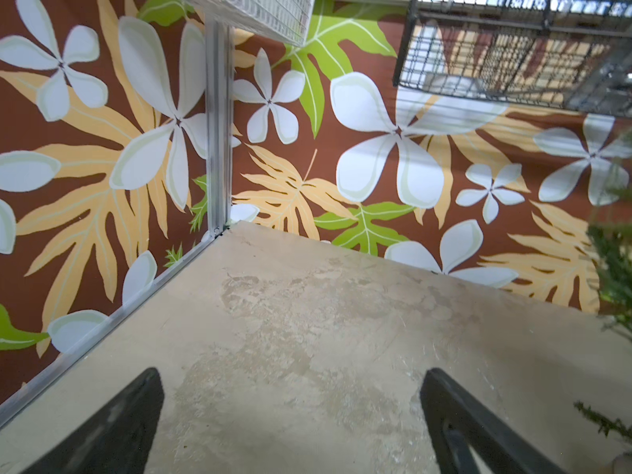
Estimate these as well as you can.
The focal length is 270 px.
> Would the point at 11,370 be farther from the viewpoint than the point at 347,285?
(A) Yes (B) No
B
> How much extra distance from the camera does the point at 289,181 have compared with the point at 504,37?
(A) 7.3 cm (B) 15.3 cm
B
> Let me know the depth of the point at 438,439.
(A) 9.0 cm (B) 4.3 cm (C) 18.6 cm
A
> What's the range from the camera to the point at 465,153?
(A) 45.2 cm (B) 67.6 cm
A
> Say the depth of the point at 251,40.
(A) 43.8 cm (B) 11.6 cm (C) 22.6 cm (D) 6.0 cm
A
